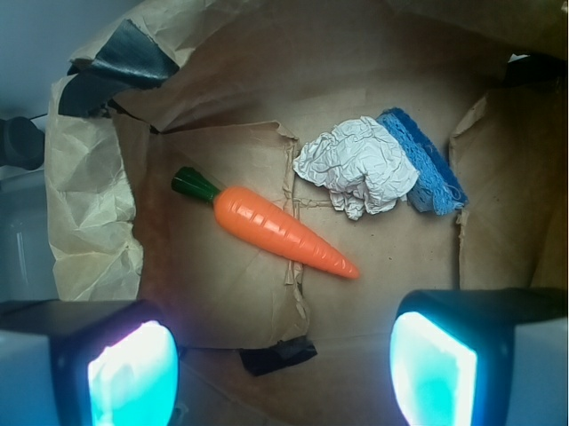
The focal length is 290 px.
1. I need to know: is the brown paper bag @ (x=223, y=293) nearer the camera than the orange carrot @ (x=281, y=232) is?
no
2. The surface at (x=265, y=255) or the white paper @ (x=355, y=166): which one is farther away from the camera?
the surface at (x=265, y=255)
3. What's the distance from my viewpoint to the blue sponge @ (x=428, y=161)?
roughly 161 mm
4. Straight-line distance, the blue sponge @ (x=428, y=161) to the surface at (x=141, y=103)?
roughly 158 mm
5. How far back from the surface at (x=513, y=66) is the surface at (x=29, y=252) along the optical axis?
roughly 138 mm
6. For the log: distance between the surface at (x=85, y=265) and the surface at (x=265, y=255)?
roughly 109 mm
